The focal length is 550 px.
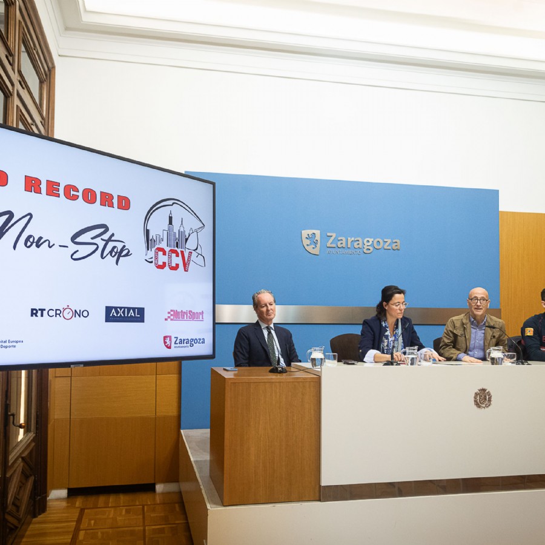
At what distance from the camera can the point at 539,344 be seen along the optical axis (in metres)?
3.92

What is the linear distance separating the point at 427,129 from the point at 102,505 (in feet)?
14.0

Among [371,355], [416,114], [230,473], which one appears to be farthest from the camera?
[416,114]

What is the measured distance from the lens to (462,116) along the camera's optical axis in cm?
532

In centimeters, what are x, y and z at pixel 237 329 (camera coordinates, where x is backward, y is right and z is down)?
(-473, -30, 48)

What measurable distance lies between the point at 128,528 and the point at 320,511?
1565 mm

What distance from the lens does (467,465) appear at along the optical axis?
2877 mm

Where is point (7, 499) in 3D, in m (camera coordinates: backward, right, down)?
(-3.07, -1.47, 1.26)

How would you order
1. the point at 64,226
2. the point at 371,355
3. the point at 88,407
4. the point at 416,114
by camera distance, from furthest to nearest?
1. the point at 416,114
2. the point at 88,407
3. the point at 371,355
4. the point at 64,226

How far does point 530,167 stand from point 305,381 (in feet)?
12.8

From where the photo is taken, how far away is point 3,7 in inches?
115

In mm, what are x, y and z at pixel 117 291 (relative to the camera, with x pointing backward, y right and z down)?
(-2250, -630, 77)

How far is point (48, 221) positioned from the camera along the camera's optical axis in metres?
2.04

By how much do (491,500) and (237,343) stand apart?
1857 millimetres

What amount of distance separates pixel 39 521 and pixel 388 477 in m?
2.47

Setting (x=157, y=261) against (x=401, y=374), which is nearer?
(x=157, y=261)

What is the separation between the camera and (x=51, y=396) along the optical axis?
4273 mm

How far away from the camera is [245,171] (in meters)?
4.88

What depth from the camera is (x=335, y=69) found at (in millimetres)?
5090

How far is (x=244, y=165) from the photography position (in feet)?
16.0

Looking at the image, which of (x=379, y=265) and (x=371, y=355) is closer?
(x=371, y=355)

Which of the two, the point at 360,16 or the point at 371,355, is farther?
the point at 360,16

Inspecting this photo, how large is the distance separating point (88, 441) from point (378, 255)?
9.54ft
